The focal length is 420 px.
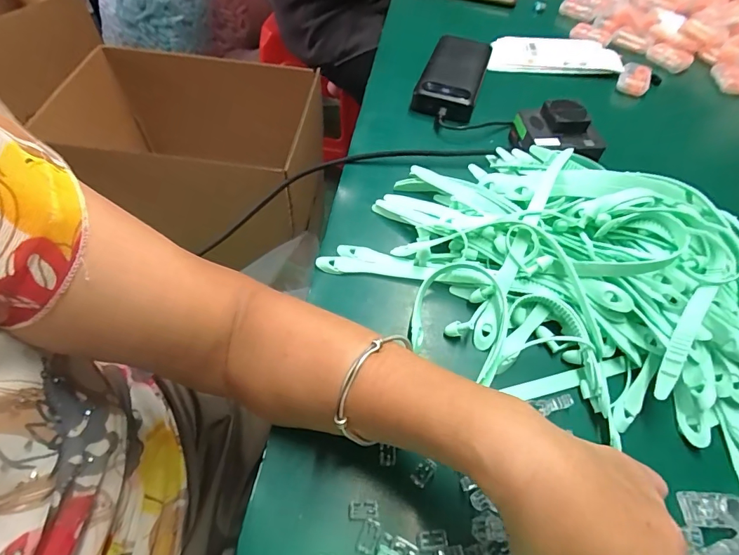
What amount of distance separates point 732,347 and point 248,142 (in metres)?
1.06

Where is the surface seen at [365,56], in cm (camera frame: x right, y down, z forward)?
(-0.8, -48.1, 91.2)

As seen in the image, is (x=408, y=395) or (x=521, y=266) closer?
(x=408, y=395)

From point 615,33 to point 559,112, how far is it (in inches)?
11.39

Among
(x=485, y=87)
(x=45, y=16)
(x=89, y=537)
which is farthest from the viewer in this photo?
(x=45, y=16)

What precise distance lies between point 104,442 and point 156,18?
5.955ft

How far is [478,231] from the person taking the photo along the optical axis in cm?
35.7

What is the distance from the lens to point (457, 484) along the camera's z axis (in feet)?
0.88

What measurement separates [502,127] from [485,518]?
39.7 cm

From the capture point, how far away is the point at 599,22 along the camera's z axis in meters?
0.61

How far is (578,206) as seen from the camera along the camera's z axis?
35.6 centimetres

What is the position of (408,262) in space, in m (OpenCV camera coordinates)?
(0.034, -0.013, 0.363)

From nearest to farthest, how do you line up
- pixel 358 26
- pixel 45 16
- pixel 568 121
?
1. pixel 568 121
2. pixel 358 26
3. pixel 45 16

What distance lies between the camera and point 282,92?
96.3 centimetres

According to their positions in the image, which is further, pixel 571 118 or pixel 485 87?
pixel 485 87

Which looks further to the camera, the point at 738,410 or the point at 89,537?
the point at 738,410

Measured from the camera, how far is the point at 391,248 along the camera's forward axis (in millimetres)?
372

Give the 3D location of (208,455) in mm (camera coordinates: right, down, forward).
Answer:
(-150, 167, 392)

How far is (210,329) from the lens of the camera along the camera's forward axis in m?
0.24

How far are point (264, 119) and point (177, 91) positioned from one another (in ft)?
0.81

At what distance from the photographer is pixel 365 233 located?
0.38 m

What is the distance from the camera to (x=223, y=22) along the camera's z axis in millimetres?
1788

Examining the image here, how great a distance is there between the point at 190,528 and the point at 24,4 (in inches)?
76.44
